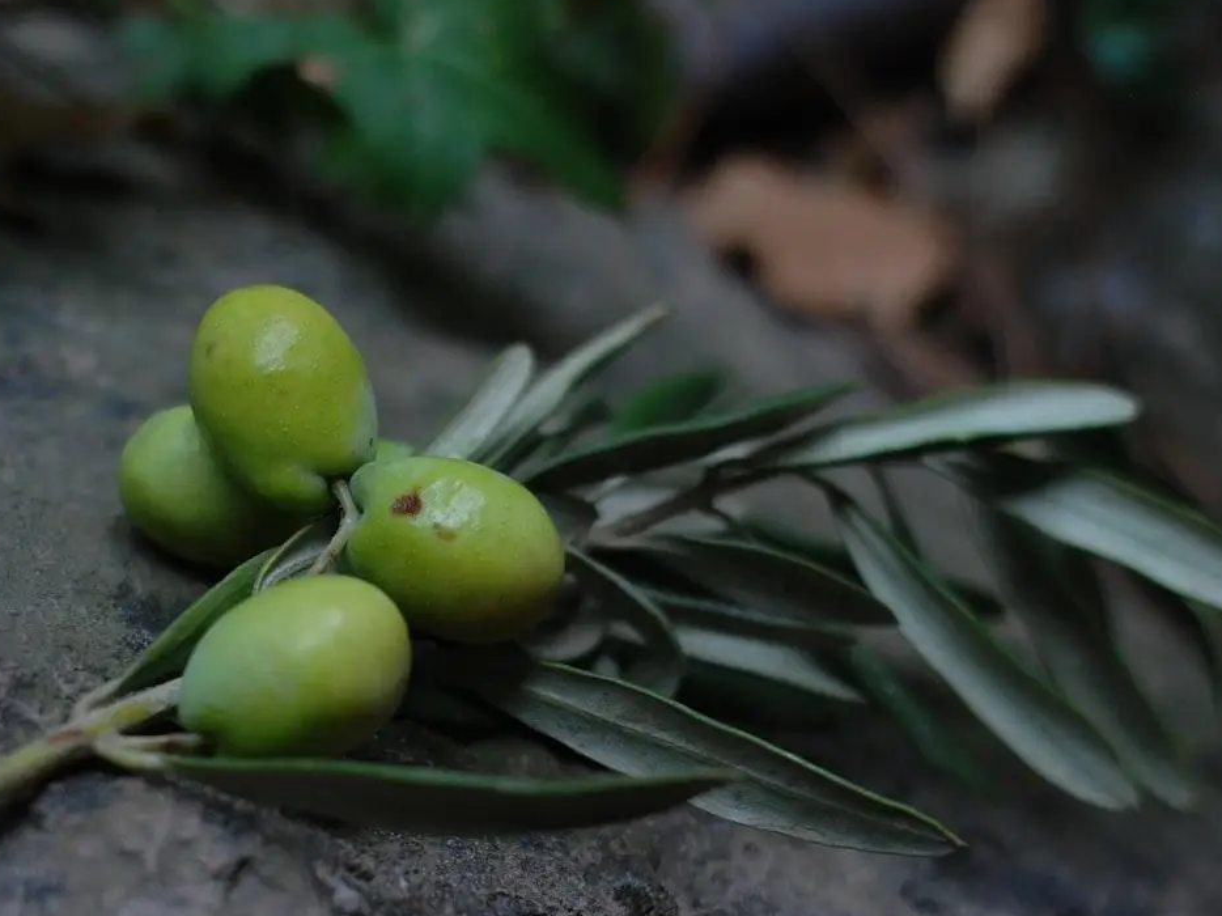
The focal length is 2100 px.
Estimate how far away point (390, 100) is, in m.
0.28
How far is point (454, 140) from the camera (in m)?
0.28
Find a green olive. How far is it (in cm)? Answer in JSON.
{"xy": [298, 670], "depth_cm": 17.7}
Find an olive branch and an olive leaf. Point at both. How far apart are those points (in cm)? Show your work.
Olive branch: at (734, 611), depth ≈ 22.8 cm
Olive leaf: at (442, 793), depth ≈ 17.7 cm
Offset across the image ≈ 3.3 cm
Depth offset = 22.8 - 17.7 = 5.1 cm
Total distance = √(offset across the image² + depth offset²) = √(3.3² + 5.1²) = 6.1 cm
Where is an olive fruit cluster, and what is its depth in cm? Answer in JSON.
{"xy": [295, 478], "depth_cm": 19.5}
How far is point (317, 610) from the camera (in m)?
0.18
